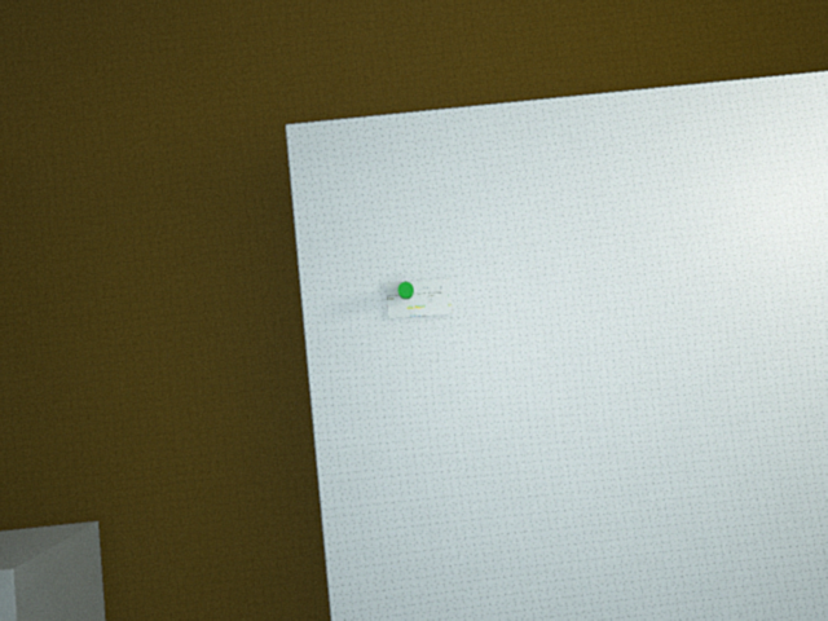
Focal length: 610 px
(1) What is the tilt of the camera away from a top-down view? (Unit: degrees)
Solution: 3°
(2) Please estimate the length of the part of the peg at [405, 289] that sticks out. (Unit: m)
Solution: 0.05 metres
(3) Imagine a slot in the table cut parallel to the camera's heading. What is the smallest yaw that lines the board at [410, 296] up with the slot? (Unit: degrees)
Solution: 82°
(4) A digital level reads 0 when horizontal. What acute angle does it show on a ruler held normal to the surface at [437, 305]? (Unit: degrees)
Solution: 89°
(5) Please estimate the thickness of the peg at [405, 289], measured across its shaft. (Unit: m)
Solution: 0.03 metres
